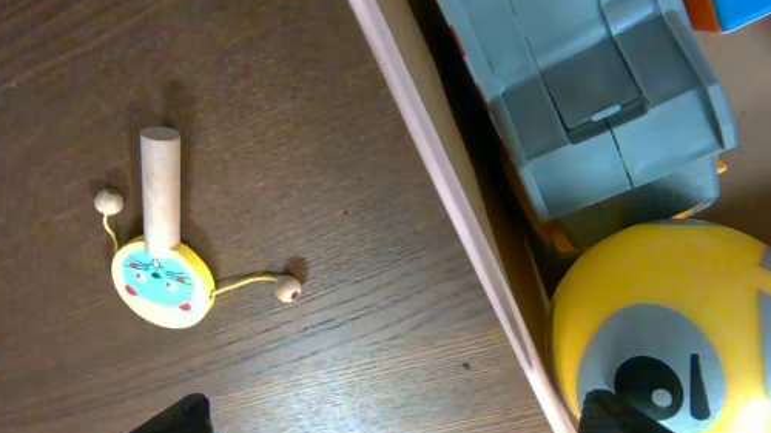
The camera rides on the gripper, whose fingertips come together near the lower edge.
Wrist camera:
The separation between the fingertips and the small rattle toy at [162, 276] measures 181 millimeters.
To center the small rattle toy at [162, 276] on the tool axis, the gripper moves 112 millimeters left and 48 millimeters down.
